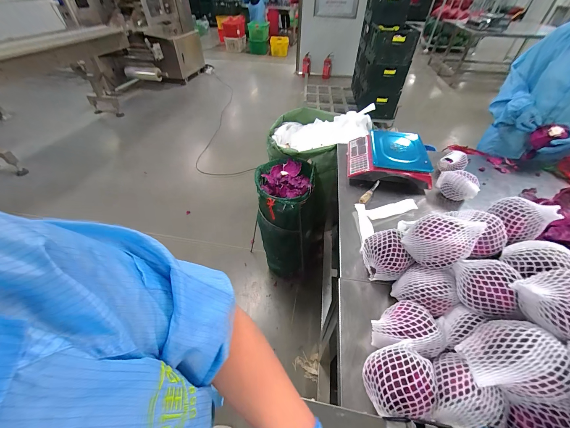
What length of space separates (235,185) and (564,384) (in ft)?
7.193

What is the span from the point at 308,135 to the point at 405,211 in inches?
30.13

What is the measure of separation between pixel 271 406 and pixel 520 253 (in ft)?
2.055

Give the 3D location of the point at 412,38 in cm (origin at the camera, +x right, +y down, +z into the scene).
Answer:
(118.4, -162.6, 221.7)

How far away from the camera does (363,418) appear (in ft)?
1.316

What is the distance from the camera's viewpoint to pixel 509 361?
38.8 centimetres

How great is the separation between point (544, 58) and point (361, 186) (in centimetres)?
107.2

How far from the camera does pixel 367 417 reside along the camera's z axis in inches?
15.79

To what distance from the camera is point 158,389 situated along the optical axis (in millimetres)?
193

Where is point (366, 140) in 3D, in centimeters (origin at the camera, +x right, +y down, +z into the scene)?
(37.2, -33.4, 108.9)

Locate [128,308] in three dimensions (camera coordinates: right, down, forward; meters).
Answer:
(-0.133, 0.080, 0.204)

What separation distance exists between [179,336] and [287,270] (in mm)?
1262

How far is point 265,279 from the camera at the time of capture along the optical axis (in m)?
1.520

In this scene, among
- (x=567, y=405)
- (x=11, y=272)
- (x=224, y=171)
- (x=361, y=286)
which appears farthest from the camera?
(x=224, y=171)

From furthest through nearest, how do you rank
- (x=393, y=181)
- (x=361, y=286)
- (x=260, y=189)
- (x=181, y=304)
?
(x=260, y=189), (x=393, y=181), (x=361, y=286), (x=181, y=304)

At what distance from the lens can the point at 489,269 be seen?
498 millimetres

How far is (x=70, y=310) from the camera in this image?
159 millimetres

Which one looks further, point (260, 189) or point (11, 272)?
point (260, 189)

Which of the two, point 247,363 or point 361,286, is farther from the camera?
point 361,286

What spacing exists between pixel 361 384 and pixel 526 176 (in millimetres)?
1169

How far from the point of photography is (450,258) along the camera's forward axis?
54.0 centimetres

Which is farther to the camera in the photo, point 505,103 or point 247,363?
point 505,103

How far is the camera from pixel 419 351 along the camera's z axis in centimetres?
48.9
